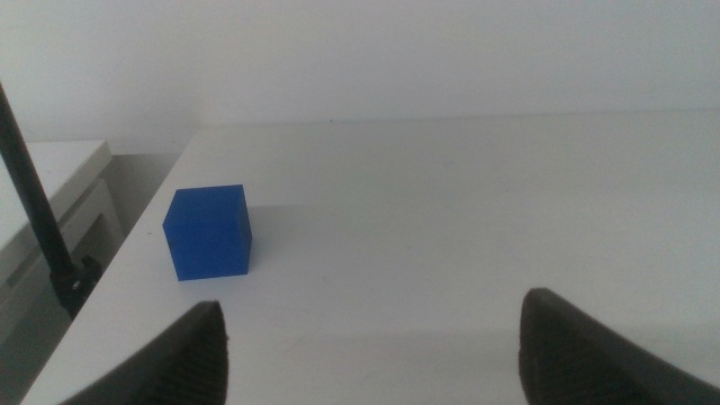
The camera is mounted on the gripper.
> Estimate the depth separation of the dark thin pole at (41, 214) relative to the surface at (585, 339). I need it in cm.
About 36.5 centimeters
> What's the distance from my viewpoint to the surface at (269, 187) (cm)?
About 50.5 centimeters
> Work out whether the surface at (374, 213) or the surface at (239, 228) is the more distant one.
The surface at (374, 213)
